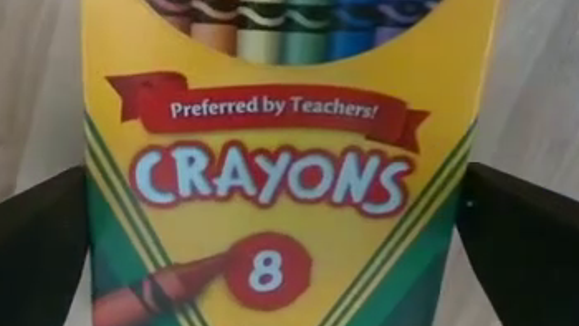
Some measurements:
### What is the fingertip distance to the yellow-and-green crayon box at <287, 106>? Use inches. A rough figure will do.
1 in

